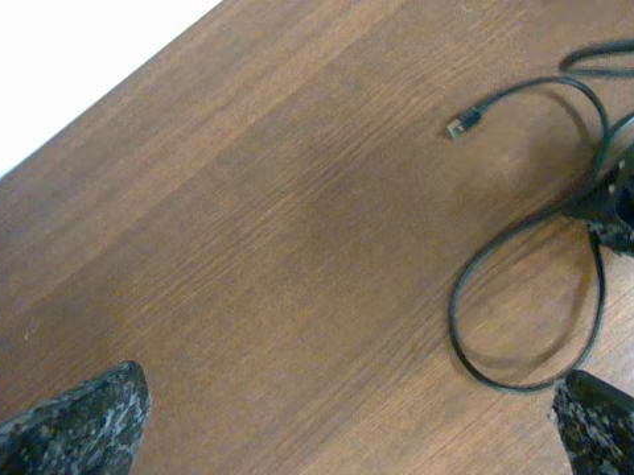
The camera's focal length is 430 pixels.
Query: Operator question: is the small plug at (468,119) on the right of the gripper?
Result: yep
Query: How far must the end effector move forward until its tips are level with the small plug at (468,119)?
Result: 33.4cm
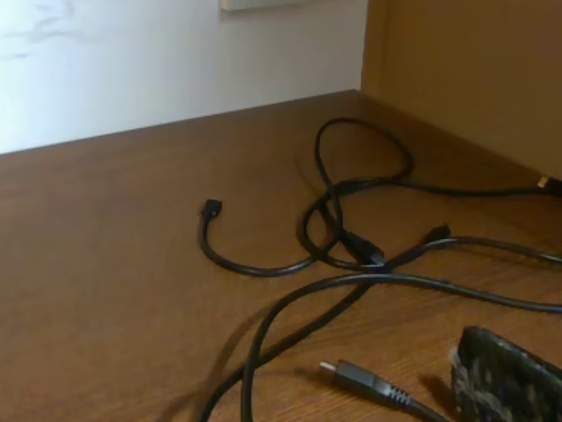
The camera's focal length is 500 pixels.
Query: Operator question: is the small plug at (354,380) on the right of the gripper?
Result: yep
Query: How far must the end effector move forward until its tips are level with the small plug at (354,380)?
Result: 14.2cm
